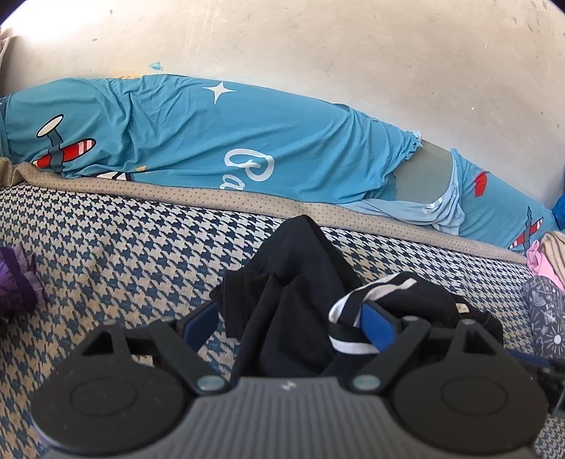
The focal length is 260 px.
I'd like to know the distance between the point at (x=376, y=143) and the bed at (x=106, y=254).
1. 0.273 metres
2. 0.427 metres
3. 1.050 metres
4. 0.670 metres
2
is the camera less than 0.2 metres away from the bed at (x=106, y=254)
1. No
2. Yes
1
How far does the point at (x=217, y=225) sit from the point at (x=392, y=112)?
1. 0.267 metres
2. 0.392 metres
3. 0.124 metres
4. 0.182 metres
2
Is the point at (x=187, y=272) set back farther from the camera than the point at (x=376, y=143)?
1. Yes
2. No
2
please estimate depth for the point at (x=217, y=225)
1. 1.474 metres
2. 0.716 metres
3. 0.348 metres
3
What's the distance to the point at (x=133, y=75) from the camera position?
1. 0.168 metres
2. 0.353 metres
2
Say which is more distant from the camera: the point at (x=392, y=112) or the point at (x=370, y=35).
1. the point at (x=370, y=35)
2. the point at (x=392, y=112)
2
